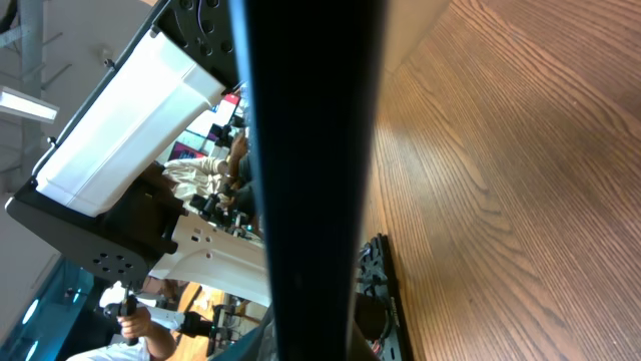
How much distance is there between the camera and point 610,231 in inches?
12.01

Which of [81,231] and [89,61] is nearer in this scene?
[81,231]

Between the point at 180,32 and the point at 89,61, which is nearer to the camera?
the point at 180,32

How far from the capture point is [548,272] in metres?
0.339

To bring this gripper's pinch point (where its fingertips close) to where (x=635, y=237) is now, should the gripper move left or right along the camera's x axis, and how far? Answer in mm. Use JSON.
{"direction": "right", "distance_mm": 284}

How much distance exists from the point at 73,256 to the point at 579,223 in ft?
1.644

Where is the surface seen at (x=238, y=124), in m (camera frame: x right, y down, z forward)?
(-0.641, -0.442, 2.647)

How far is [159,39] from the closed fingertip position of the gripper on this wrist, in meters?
0.175

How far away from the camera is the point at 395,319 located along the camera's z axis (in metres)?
0.478

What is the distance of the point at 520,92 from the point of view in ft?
1.488

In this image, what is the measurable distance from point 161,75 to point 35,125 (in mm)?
4603

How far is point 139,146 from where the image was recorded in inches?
9.56

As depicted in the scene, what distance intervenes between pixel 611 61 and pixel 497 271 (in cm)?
26.9

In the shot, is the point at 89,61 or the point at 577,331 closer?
the point at 577,331

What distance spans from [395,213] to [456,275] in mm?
187

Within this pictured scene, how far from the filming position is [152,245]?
12.45 inches

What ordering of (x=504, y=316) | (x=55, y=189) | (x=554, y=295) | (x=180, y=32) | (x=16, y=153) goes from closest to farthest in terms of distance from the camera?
(x=180, y=32), (x=55, y=189), (x=554, y=295), (x=504, y=316), (x=16, y=153)

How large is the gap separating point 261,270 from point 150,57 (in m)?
0.265

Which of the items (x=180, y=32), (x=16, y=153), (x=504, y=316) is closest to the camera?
(x=180, y=32)

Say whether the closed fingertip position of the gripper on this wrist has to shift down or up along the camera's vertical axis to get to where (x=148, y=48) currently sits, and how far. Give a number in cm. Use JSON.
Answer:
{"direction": "up", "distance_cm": 11.4}

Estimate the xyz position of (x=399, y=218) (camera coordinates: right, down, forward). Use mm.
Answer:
(148, 71, 590)

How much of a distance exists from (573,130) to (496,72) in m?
0.179

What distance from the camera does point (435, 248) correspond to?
1.602 ft

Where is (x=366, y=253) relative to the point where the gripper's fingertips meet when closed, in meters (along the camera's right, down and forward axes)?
(0.091, 0.104, 0.515)

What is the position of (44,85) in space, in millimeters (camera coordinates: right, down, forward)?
(-3006, -1028, 3538)

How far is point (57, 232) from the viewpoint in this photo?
0.935 ft

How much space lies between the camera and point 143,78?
0.209 m
